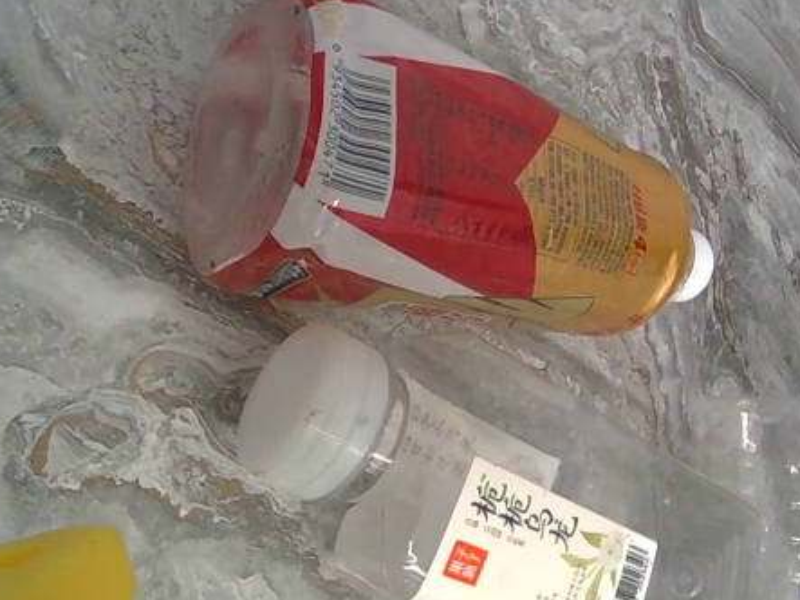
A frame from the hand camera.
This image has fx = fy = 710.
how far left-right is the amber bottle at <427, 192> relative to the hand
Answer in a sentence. Centering the tool tip on the amber bottle at <427, 192> calls for a sideways translation of 1.2 centimetres to the left.
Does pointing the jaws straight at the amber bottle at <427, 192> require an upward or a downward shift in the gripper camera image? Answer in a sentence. Per the wrist feed, pointing the jaws at the amber bottle at <427, 192> needs a move up.
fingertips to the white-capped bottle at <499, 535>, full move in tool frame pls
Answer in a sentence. The gripper should go 0.5 centimetres to the right, 5.9 centimetres down and 6.8 centimetres forward.
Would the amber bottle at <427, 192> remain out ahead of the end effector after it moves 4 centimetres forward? yes
